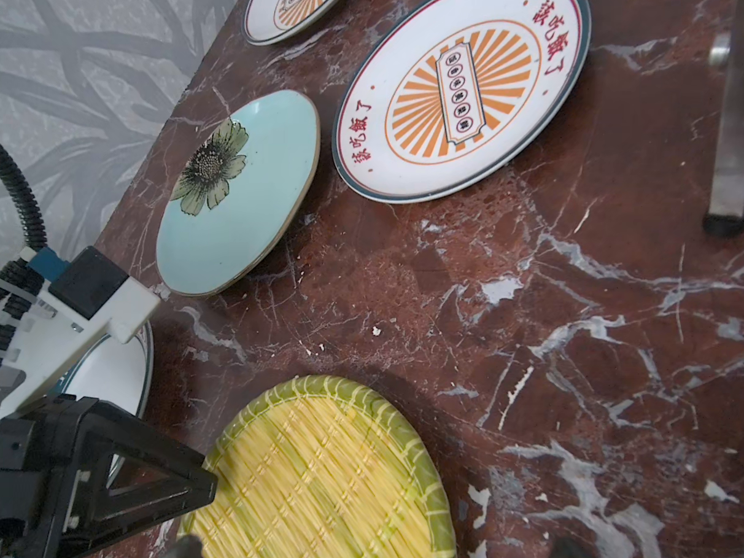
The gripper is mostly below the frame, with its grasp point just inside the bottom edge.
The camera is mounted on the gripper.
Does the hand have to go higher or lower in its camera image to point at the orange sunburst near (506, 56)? up
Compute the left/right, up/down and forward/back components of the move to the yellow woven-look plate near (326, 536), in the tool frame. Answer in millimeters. 26 to the left, 109 down, 87 forward
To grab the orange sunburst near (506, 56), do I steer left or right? right
